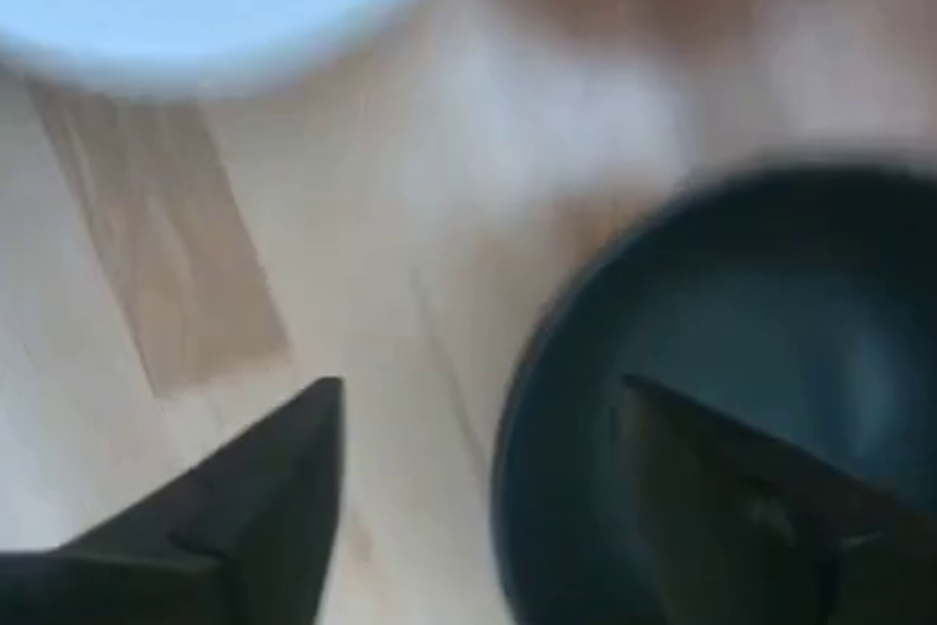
Operator: Quick question: if the gripper goes left, does it move away from the black bowl at pixel (833, 298)?
(a) No
(b) Yes
Robot: b
Operator: gripper goes 8 cm forward, fingertips short of the black bowl at pixel (833, 298)?
(a) No
(b) Yes
Robot: b
